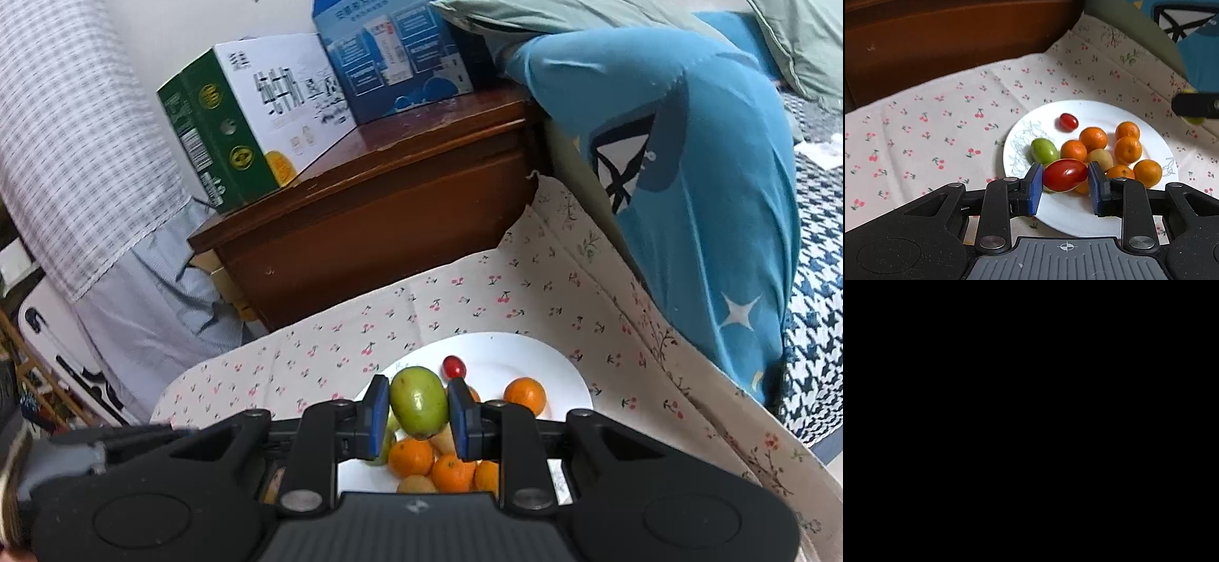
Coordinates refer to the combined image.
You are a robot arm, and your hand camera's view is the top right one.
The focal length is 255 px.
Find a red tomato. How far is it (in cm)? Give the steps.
Position in the image: (1065, 175)
Endpoints: (1065, 158), (1065, 191)
Size in pixels = 191 − 158 = 33 px
Physical size ≈ 1.9 cm
Distance from the camera = focal length × physical size / size in pixels = 255 × 1.9 / 33 = 14.7 cm
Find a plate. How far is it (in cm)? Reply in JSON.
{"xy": [1067, 226], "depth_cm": 21.3}
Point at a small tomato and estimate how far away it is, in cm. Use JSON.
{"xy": [1068, 122], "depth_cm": 31.9}
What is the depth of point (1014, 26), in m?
0.421
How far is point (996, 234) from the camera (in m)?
0.064
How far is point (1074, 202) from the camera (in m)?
0.244
